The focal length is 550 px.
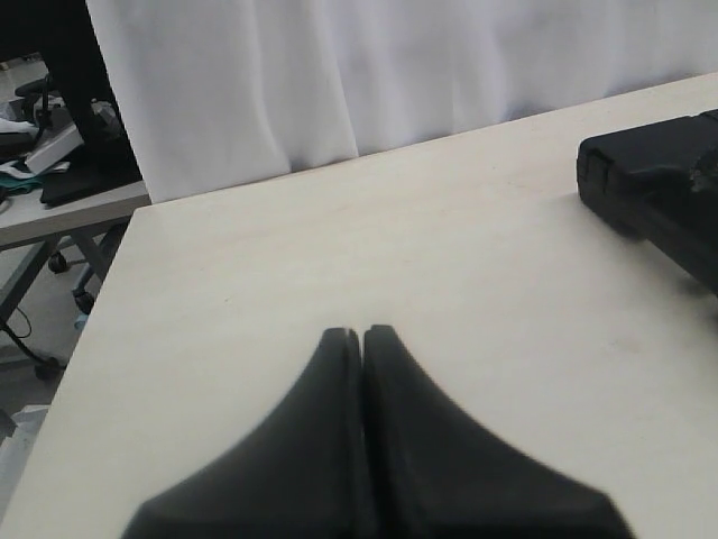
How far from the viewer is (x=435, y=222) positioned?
530mm

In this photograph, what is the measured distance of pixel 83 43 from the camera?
750mm

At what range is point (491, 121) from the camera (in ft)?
2.307

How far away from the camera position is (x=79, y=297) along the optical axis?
220.7 cm

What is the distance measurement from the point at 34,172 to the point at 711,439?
92.2 cm

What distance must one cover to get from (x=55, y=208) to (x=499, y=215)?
2.048ft

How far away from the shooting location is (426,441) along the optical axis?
7.1cm

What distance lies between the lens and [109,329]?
0.491 m

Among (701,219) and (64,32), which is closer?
(701,219)

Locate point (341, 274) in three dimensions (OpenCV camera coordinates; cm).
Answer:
(-1.4, 2.7, 49.0)

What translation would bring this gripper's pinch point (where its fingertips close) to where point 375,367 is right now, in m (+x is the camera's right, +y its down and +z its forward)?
(0.002, -0.011, -0.024)

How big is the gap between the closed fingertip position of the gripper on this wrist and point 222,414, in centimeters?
28.6

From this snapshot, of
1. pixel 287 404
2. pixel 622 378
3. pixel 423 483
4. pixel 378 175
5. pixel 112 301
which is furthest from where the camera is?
pixel 378 175

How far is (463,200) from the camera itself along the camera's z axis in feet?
1.825

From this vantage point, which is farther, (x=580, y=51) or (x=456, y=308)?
(x=580, y=51)

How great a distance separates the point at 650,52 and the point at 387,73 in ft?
1.066

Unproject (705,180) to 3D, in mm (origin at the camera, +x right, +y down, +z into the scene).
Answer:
(222, -41, 357)

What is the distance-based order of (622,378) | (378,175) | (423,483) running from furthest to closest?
(378,175)
(622,378)
(423,483)

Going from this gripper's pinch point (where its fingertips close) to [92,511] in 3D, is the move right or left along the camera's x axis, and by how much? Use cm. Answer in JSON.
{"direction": "left", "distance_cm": 15.9}

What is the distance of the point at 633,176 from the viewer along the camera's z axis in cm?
42.8

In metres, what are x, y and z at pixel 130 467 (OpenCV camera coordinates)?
(-0.144, 0.142, 0.355)

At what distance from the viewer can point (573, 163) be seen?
57.6cm

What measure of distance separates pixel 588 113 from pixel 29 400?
1792 millimetres

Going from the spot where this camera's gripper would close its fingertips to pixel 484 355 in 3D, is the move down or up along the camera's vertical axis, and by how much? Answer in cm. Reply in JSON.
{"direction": "down", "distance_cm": 4.3}

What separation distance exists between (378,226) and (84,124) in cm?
52.2

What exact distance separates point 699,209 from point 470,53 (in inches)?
13.91

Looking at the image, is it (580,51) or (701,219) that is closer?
(701,219)
